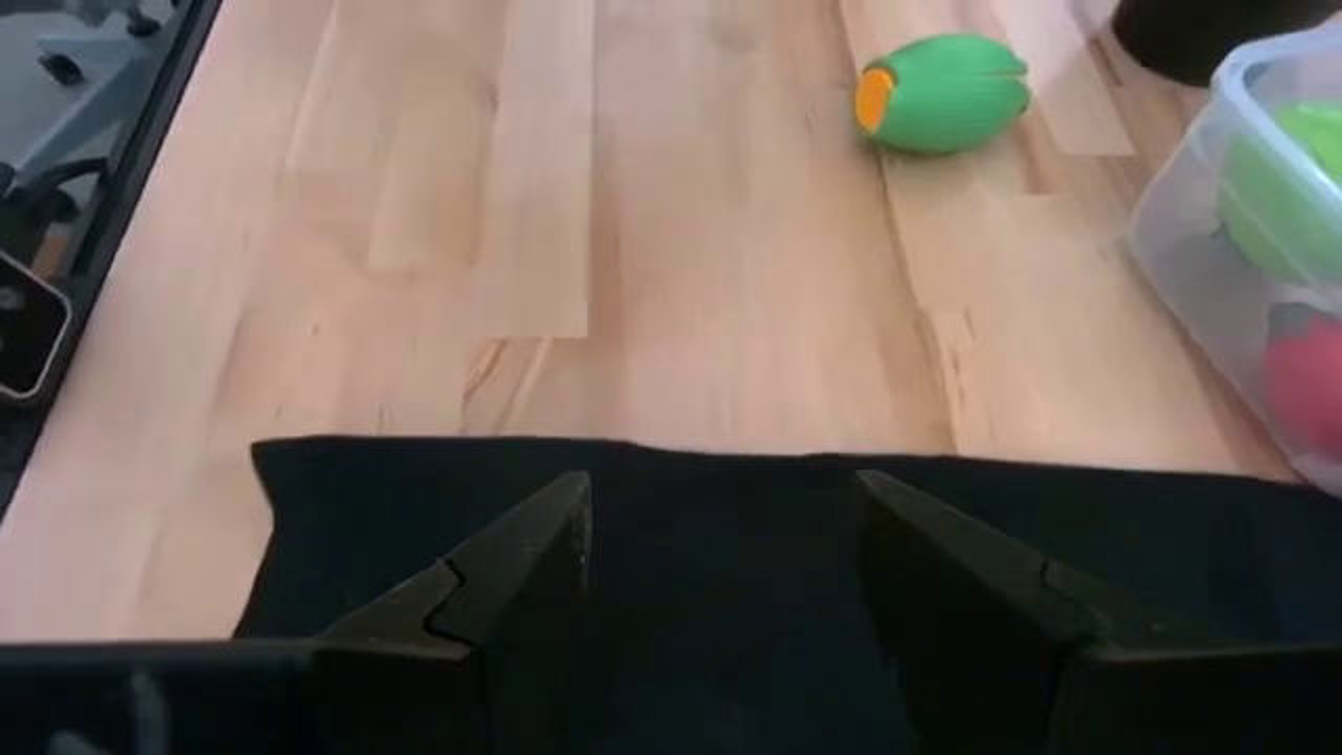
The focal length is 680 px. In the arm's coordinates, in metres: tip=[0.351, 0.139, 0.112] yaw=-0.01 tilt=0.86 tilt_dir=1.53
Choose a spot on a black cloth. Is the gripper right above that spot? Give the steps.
Black cloth: pixel (693, 548)
Where the gripper would land: (688, 619)
Error right in the picture ≈ 0.002 m
Error up in the picture ≈ 0.022 m
Picture right, in the arm's axes = (cos(yaw), sin(yaw)) = (cos(-0.01), sin(-0.01)) = (1.000, -0.010)
Picture up, in the arm's axes = (-sin(yaw), cos(yaw)) = (0.010, 1.000)
Move = error right × picture right + error up × picture up = 0.002 × (1.000, -0.010) + 0.022 × (0.010, 1.000) = (0.002, 0.022) m
Target = tip + move = (0.351, 0.139) + (0.002, 0.022) = (0.353, 0.161) m
Distance to move = √(0.002² + 0.022²) = 0.022 m
Lined up (within 0.02 m)? 0.022 ≥ 0.02, so no
